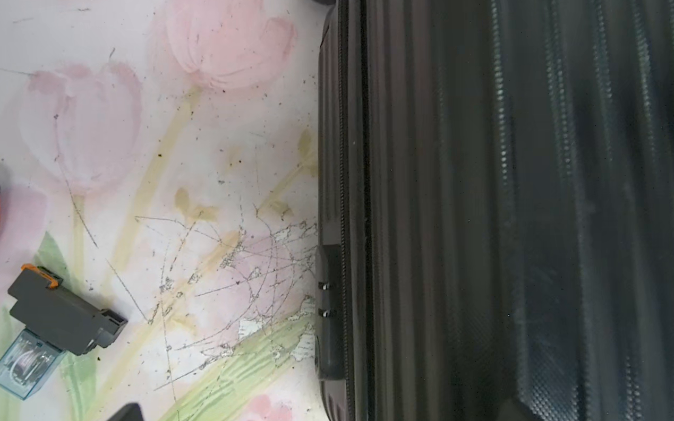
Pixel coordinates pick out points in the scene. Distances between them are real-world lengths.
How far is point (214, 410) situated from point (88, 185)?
189mm

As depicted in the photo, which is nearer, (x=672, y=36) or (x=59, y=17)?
(x=672, y=36)

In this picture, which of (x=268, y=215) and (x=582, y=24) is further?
(x=268, y=215)

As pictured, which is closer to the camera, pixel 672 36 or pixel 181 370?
pixel 672 36

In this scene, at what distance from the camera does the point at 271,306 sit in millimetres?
293

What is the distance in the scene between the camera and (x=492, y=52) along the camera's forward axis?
0.374 ft

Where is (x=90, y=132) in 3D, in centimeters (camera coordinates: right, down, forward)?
(-19.2, -5.6, 27.3)

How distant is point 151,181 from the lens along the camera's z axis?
28.1 centimetres

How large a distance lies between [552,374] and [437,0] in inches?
4.39

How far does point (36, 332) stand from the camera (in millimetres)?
228

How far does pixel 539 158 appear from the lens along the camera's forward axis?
0.359 feet

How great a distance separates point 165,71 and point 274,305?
0.666 ft

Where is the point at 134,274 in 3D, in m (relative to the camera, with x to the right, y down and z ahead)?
(-0.156, 0.047, 0.268)

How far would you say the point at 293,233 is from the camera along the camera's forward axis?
1.005 feet

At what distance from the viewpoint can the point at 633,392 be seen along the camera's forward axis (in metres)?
0.103

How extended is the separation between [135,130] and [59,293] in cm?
12.5

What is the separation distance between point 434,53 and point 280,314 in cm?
23.1

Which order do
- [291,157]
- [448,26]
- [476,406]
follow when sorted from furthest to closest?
[291,157], [448,26], [476,406]

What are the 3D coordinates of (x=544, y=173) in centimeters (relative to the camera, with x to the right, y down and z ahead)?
(6.1, -1.0, 10.8)

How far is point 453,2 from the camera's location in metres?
0.120

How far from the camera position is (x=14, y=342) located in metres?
0.227

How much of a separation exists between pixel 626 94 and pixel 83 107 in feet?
1.094

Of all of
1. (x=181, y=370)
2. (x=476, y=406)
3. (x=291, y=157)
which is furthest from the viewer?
(x=291, y=157)
